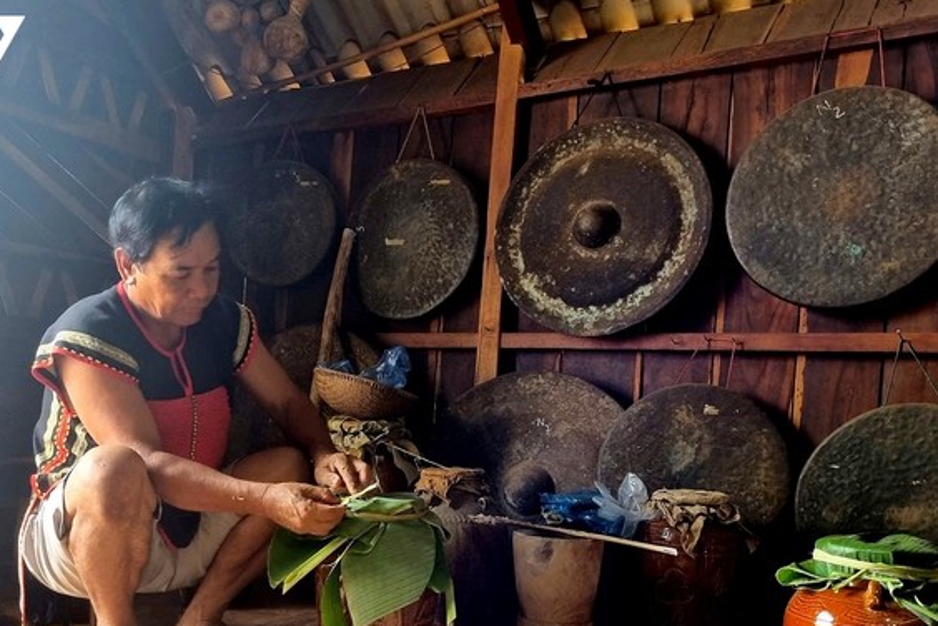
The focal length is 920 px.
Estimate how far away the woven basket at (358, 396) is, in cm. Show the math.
Edge pixels: (313, 383), (412, 407)
Physical size ≈ 36.8 cm
Apparent size = √((412 - 313)² + (407 - 383)²) = 102 px
Distance from the camera = focal length × physical size / apparent size = 920 × 36.8 / 102 = 331.9 cm
